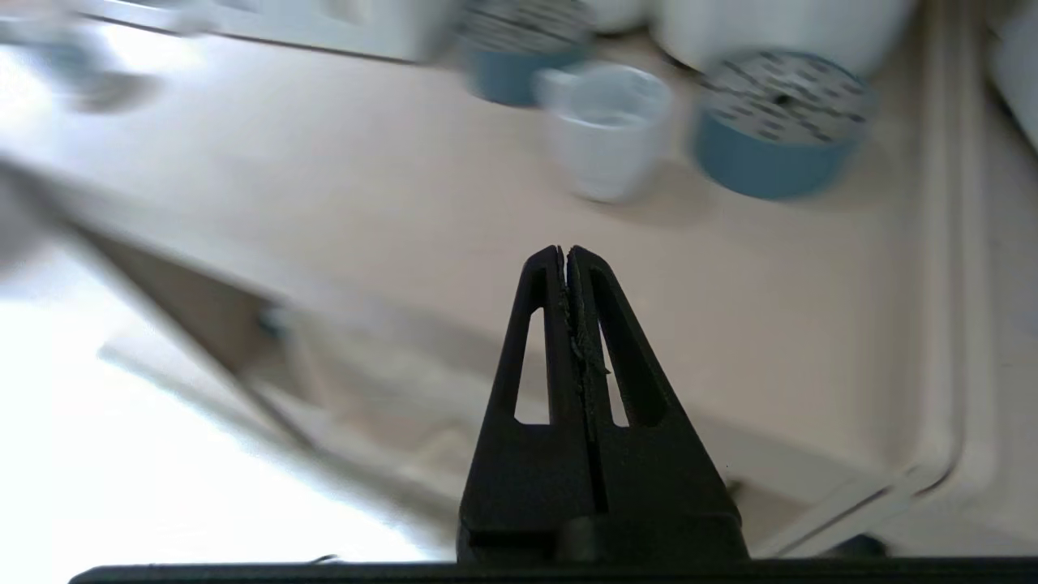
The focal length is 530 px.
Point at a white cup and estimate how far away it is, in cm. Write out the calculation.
Position in the image: (606, 102)
Edge pixels: (600, 63), (619, 201)
Span in pixels = sqrt((619 - 600)^2 + (201 - 63)^2) = 139 px
Physical span: about 10.0 cm
Distance = focal length * physical span / span in pixels = 530 * 10.0 / 139 = 38.1 cm
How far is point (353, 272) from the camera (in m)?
0.383
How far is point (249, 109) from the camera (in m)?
0.531
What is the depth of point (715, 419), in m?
0.295
